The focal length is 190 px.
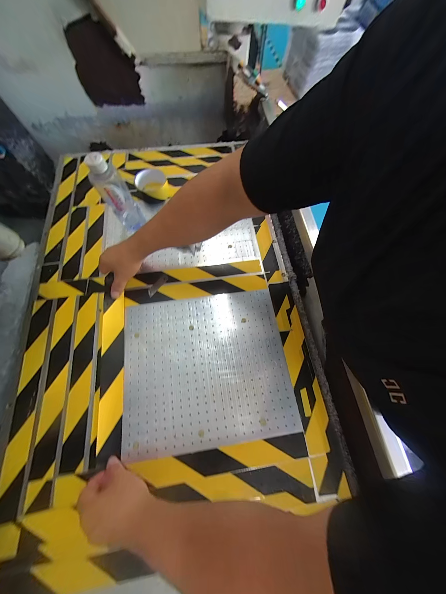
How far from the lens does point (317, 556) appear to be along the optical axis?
16.9 cm

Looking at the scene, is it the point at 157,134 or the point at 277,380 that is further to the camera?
the point at 157,134

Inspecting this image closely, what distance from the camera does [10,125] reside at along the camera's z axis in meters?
0.592

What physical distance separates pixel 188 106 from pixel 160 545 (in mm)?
1117

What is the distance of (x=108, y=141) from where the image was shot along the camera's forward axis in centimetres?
76.1

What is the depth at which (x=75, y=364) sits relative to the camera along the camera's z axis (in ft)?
1.253

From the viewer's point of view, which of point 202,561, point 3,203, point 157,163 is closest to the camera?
point 202,561

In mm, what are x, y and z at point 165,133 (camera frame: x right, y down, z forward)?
(-232, -655, 751)

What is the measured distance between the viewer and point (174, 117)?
72.5 cm

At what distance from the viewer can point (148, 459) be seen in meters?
0.332

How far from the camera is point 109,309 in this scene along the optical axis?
15.80 inches

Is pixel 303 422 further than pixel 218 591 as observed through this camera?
Yes

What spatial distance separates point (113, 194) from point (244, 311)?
36.4cm

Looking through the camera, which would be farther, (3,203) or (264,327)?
(3,203)

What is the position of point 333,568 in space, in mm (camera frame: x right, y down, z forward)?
(88, 217, 151)

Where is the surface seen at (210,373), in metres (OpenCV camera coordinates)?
(-0.024, 0.156, 0.382)

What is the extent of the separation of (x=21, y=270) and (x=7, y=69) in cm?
61.4

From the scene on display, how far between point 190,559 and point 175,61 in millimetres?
1042

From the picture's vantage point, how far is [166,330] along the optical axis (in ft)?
1.342

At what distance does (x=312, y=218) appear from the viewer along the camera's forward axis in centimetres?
34.3

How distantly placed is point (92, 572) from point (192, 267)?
20.90 inches

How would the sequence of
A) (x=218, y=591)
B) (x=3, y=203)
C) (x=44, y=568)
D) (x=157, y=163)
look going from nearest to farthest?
(x=218, y=591)
(x=44, y=568)
(x=157, y=163)
(x=3, y=203)

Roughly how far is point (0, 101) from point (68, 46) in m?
0.264
